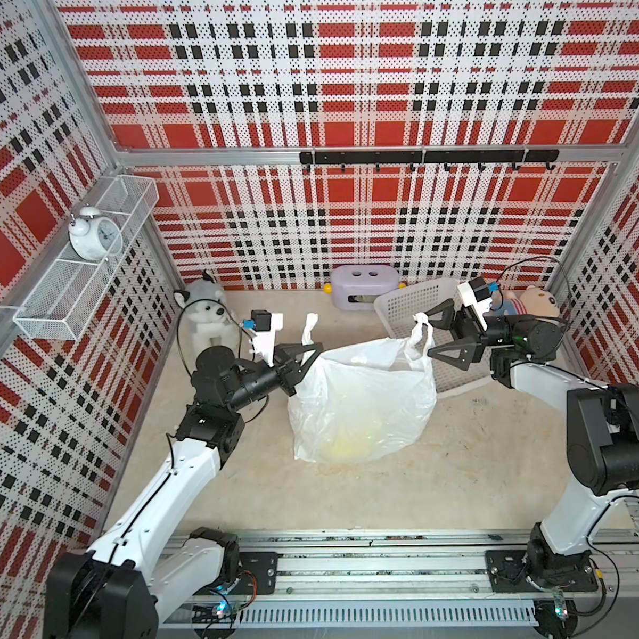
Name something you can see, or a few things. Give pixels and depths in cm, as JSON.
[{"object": "white wire mesh shelf", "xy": [97, 244], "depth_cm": 71.2}, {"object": "white alarm clock", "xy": [92, 236], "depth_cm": 70.9}]
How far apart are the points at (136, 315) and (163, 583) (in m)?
0.720
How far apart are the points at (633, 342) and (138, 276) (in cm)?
126.0
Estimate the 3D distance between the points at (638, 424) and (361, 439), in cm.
50.5
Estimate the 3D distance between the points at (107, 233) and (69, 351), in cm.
25.0
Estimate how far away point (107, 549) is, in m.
0.417
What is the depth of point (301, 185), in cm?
99.8
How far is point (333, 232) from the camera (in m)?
1.121
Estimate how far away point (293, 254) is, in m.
1.184
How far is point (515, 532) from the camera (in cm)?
82.3
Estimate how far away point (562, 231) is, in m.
1.107
